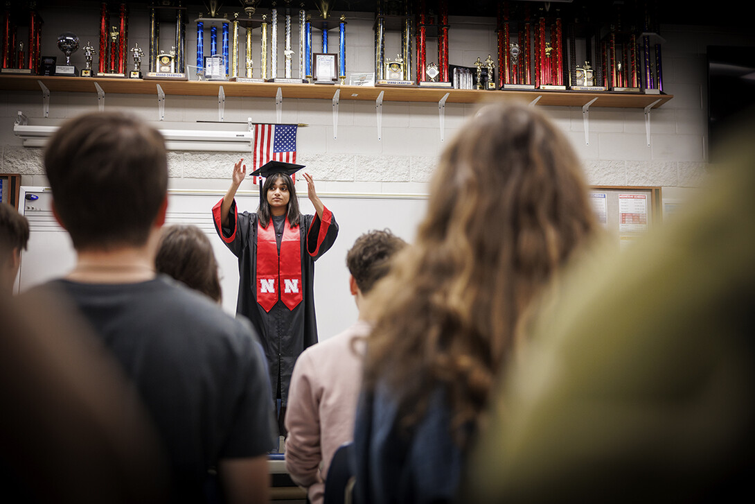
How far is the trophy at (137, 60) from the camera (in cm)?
391.6
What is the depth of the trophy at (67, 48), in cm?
385.0
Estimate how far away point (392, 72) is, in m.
4.04
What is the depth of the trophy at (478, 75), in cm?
416.0
